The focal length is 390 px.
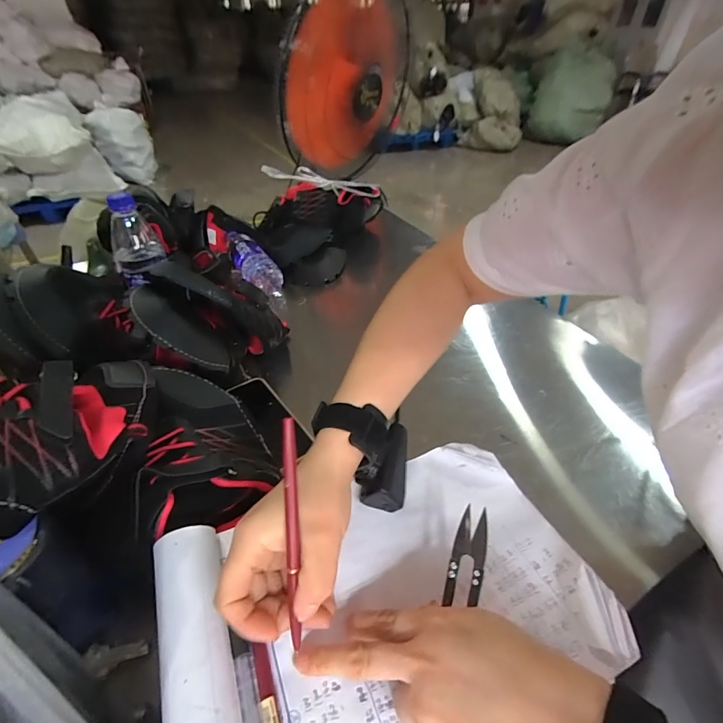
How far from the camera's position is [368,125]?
3.830 ft

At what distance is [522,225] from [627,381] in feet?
1.381

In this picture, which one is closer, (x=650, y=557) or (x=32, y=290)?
(x=650, y=557)

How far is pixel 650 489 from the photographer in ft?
1.442

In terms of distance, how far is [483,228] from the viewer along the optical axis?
0.313m

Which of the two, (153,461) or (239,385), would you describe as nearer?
(153,461)

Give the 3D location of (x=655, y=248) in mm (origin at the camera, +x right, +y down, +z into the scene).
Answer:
(165, -63, 218)

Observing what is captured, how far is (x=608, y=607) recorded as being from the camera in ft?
0.841

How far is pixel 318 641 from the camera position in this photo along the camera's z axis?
25.3 cm

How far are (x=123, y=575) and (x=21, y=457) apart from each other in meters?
0.199

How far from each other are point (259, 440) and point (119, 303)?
29.7 cm

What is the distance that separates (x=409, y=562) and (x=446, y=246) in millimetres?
266

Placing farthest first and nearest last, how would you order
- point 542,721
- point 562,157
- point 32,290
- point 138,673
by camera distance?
point 32,290, point 138,673, point 562,157, point 542,721

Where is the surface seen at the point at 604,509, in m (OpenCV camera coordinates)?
(0.271, 0.165, 0.433)

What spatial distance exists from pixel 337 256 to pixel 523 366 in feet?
1.422

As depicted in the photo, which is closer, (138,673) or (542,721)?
(542,721)

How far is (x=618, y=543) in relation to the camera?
1.339ft

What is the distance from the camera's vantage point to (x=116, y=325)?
0.494m

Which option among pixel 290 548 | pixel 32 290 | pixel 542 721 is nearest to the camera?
pixel 542 721

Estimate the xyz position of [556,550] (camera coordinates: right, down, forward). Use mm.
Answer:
(148, 144, 296)

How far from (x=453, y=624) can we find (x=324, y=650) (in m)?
0.082

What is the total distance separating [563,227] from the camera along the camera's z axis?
26.3 cm

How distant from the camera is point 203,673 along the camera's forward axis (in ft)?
0.727
